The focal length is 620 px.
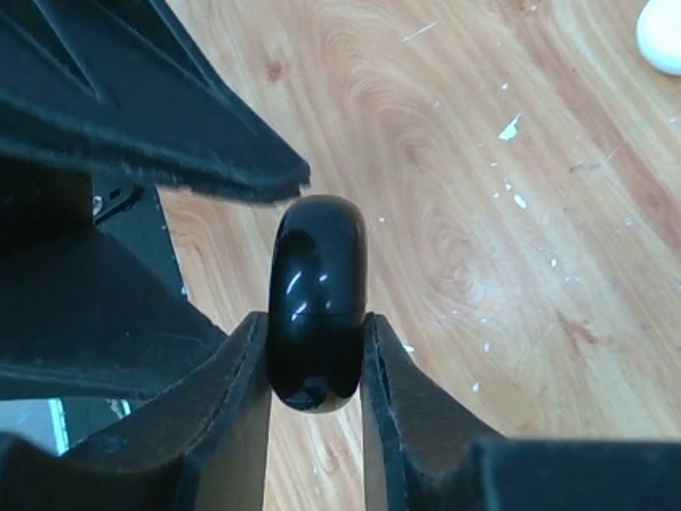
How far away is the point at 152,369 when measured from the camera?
148 millimetres

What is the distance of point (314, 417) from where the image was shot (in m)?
0.347

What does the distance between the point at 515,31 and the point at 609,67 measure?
0.060 m

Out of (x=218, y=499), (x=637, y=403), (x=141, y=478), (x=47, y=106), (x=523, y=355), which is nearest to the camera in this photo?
(x=141, y=478)

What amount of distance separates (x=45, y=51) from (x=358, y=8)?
0.328m

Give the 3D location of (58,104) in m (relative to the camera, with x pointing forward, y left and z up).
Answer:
(0.103, 0.047, 0.025)

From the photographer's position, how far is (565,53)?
33.9cm

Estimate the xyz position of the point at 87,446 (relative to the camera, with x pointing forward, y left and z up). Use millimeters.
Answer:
(73, 30, -22)

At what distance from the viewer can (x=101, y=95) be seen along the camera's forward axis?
4.27 inches

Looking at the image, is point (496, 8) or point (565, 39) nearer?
point (565, 39)

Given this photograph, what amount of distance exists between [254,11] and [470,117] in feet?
0.640

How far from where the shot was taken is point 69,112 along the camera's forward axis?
10.2 centimetres

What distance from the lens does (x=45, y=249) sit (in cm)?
17.4

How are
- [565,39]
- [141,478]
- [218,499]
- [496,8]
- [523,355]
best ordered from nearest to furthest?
[141,478] < [218,499] < [523,355] < [565,39] < [496,8]

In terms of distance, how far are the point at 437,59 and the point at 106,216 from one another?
0.848 ft

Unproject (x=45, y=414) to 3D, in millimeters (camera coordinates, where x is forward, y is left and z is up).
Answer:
(431, 204, -110)

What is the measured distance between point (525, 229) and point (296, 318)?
0.230m

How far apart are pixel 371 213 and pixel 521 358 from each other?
0.391 ft

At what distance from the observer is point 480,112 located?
35.2cm

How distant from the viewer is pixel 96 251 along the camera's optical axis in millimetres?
177

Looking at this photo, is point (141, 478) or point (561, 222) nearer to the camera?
point (141, 478)

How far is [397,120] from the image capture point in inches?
14.76

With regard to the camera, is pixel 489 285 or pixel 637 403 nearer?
pixel 637 403
